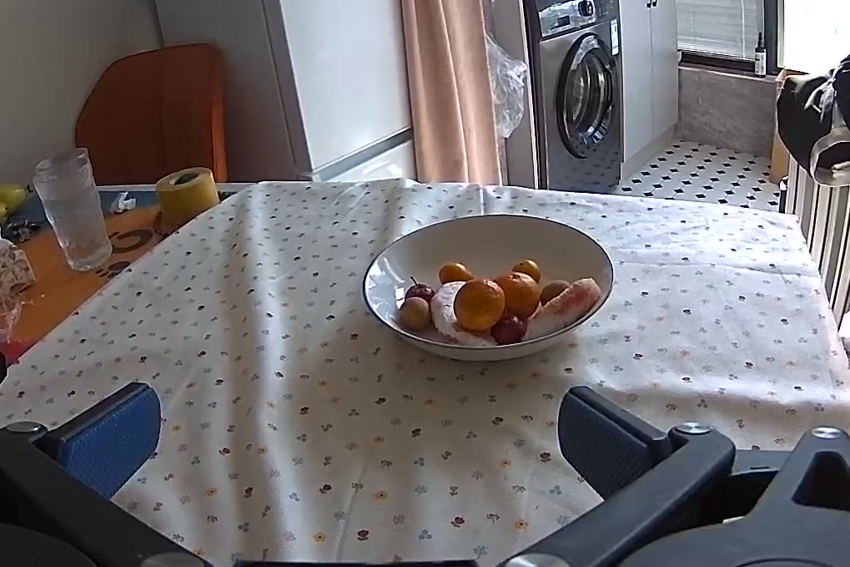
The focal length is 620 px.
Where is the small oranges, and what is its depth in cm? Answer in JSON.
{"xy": [478, 305], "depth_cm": 44.9}
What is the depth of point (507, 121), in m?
1.747
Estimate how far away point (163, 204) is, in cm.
80.7
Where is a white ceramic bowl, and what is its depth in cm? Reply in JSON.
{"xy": [505, 236], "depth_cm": 57.2}
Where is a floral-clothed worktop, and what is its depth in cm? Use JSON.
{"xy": [305, 399], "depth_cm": 45.5}
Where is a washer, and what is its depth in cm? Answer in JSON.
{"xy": [580, 90], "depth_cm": 198.4}
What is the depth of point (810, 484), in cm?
6.7
